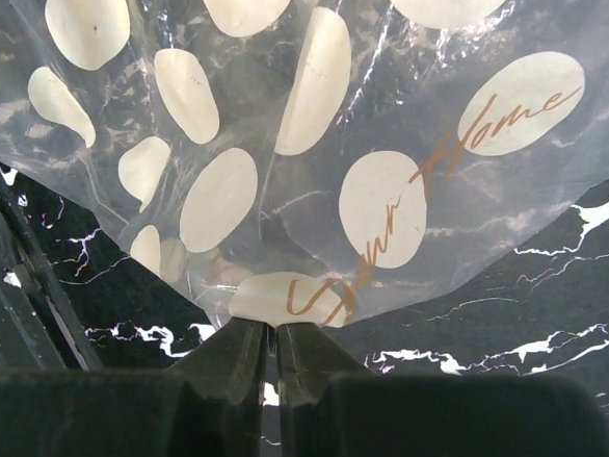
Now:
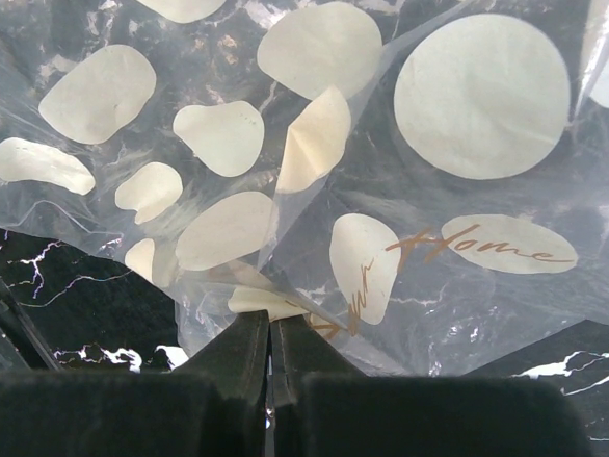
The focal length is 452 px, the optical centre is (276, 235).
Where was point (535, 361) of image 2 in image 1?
[524, 339]
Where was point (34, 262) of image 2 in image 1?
[83, 241]
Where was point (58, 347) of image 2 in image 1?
[91, 324]
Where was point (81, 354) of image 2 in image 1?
[113, 331]
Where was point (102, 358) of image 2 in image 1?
[134, 336]
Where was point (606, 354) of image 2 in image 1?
[580, 333]
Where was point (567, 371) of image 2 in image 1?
[550, 348]
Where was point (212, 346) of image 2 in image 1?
on the gripper
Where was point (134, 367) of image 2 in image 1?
[165, 345]
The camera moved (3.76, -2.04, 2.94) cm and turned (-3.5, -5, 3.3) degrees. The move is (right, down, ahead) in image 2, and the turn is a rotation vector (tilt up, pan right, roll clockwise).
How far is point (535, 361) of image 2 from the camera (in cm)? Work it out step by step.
In image 1: (524, 339)
Lens distortion: small
Corrected for the turn = (524, 339) rotated by (3.5, 5, -3.3) degrees = (580, 299)
Shift in y = 299 - 361 = -62 px
Pixels from centre = 299 - 235 = 64 px
Depth = (focal length * move down - pixels from centre * move ahead) / shift = (452 * (-2.04) - 64 * 2.94) / (-62) = (-922.08 - 188.16) / (-62) = -1110.24 / (-62) = 17.9 cm
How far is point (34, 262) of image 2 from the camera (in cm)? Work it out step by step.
In image 1: (83, 241)
Lens distortion: small
Corrected for the turn = (83, 241) rotated by (3.5, 5, -3.3) degrees = (128, 223)
Shift in x = 128 - 34 = 94 px
Pixels from centre = 128 - 276 = -148 px
Depth = (focal length * move right - pixels from centre * move ahead) / shift = (452 * 3.76 - (-148) * 2.94) / 94 = (1699.52 - (-435.12)) / 94 = 2134.64 / 94 = 22.7 cm
